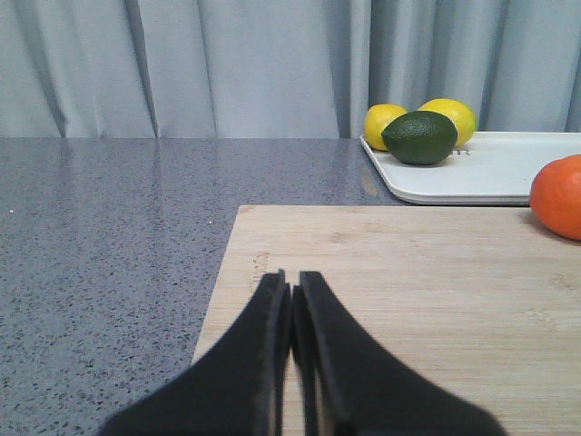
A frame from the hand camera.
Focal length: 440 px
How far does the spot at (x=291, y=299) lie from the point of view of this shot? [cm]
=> 12.3
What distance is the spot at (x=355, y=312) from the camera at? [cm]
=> 24.5
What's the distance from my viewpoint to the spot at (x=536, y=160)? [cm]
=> 57.4
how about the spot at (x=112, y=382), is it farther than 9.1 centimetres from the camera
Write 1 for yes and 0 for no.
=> 1
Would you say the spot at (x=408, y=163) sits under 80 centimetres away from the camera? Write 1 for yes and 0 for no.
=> 1
